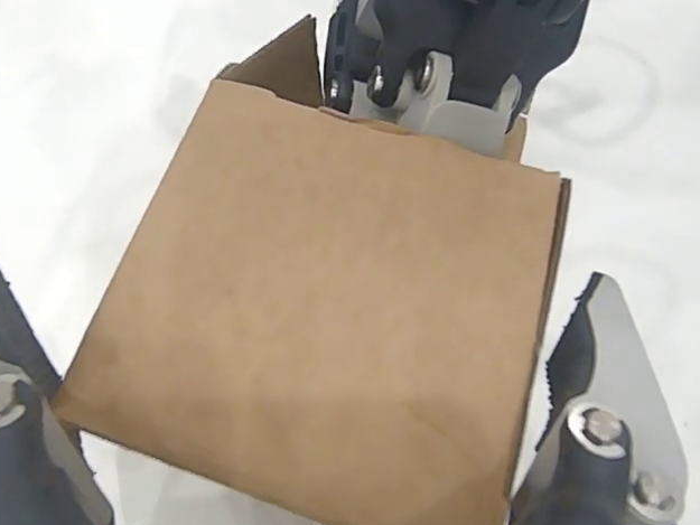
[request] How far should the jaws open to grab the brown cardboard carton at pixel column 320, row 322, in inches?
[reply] Something like 3 in.
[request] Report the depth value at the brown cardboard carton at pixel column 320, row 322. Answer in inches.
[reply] Approximately 4 in.
